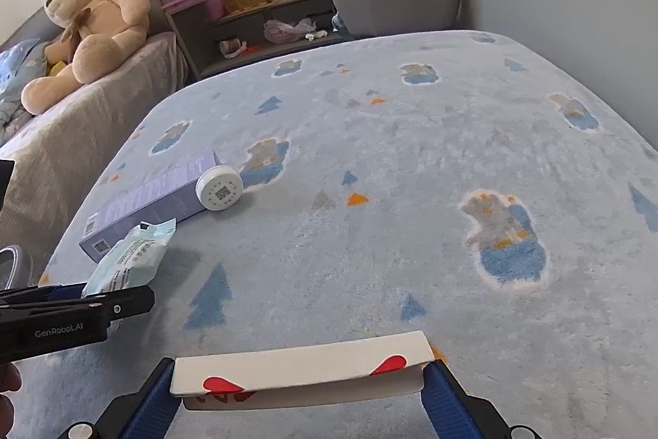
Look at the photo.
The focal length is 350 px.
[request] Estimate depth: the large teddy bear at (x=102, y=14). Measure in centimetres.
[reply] about 109.1 centimetres
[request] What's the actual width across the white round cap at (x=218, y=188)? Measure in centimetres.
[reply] about 3.9 centimetres
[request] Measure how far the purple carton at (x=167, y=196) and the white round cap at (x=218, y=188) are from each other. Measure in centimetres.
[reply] about 4.7 centimetres
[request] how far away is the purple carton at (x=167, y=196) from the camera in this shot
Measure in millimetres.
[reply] about 277 millimetres
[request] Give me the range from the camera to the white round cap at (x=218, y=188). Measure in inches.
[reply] about 10.7 inches
